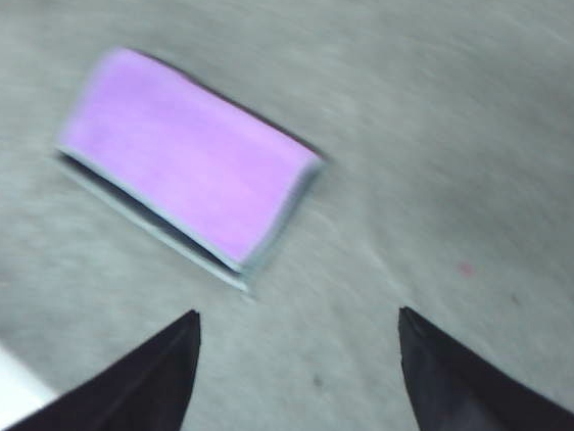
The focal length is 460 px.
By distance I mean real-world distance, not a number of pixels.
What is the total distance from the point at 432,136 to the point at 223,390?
249mm

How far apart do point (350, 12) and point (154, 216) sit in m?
0.238

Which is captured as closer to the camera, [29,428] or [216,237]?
[29,428]

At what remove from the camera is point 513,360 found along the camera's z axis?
0.304 metres

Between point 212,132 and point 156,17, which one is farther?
point 156,17

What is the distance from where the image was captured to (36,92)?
46.2 centimetres

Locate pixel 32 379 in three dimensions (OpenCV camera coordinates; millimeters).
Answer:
(-217, 140, 401)

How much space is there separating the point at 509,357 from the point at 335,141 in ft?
0.653

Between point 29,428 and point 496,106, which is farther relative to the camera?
point 496,106

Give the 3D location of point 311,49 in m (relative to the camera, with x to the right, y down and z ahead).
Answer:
(0.020, -0.140, 0.391)

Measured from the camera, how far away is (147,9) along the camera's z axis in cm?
44.6

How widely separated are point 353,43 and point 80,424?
1.196ft

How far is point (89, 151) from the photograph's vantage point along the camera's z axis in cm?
41.8

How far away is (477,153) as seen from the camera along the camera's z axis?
0.336 m

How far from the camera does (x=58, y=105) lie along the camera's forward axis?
1.480 feet

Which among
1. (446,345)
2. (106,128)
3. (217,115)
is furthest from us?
(106,128)

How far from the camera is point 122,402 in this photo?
7.9 centimetres

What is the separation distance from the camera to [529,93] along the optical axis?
1.098ft

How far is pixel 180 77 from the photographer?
403 mm

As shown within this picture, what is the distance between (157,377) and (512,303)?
0.283m

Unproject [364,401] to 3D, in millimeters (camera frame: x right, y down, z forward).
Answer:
(54, 130, 323)

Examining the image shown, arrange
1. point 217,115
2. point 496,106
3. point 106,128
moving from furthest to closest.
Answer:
point 106,128, point 217,115, point 496,106

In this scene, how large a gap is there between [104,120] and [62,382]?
22.7cm
